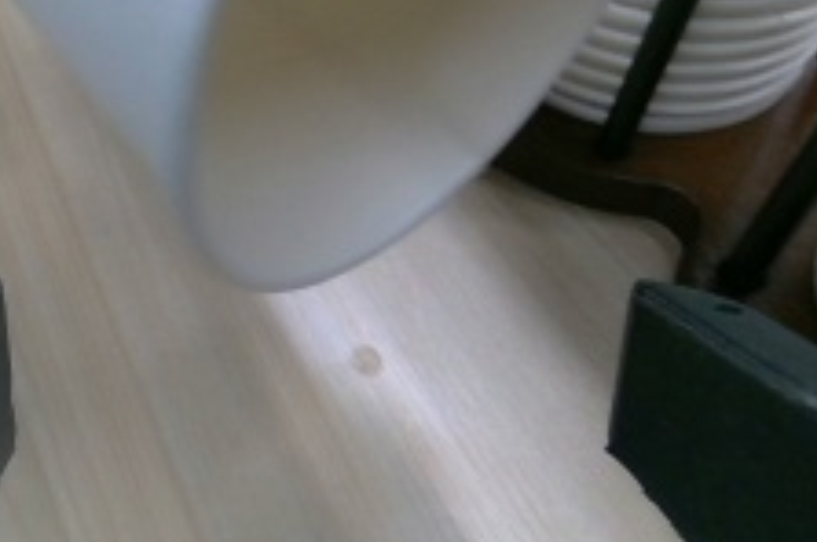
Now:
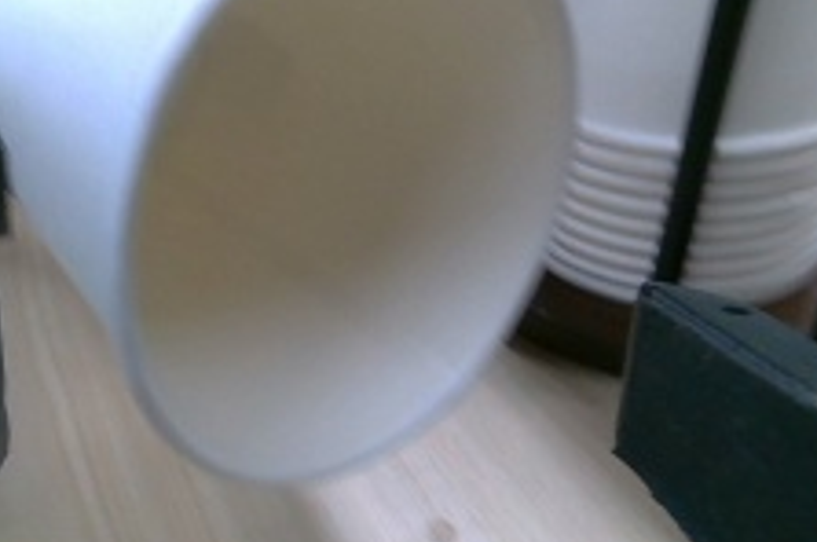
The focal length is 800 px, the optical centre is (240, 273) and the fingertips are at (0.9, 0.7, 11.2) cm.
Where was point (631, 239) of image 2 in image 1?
[615, 56]
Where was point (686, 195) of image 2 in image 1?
[676, 10]
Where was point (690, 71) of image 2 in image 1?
out of view
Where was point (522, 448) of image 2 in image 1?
[456, 272]
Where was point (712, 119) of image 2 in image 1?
out of view
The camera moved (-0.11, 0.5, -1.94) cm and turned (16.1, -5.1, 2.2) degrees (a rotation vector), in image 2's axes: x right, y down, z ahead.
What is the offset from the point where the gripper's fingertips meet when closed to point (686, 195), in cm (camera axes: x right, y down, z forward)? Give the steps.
Same point in image 1: (676, 10)
Lens distortion: small
With the camera's turn undone = (676, 10) rotated by (-16.1, 5.1, -2.2) degrees = (740, 219)
Disparity in x = 740 - 686 = 54 px
Pixels from centre = 740 - 240 = 500 px
Depth = (focal length * move right - pixels from centre * move ahead) / disparity = (800 * (-0.11) - 500 * (-1.94)) / 54 = (-88 - (-970)) / 54 = 882 / 54 = 16.3 cm
Right of the camera = (x - centre x) * depth / focal length = (686 - 240) * 16.3 / 800 = 9.1 cm
Down from the camera = (y - centre y) * depth / focal length = (195 - 273) * 16.3 / 800 = -1.6 cm
Offset = (right, down, depth) - fingertips = (9.1, -1.6, 16.3) - (0.9, 0.7, 11.2) = (8.2, -2.3, 5.1) cm
Between the fingers? no
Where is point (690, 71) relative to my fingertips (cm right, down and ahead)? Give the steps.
Same point in image 1: out of view, so can't triangulate
Estimated depth ≈ 15.6 cm
Right of the camera = (x - centre x) * depth / focal length = (690 - 240) * 15.6 / 800 = 8.8 cm
Down from the camera = (y - centre y) * depth / focal length = (71 - 273) * 15.6 / 800 = -3.9 cm
Offset = (right, down, depth) - fingertips = (8.8, -3.9, 15.6) - (0.9, 0.7, 11.2) = (7.9, -4.6, 4.4) cm
Between the fingers? no
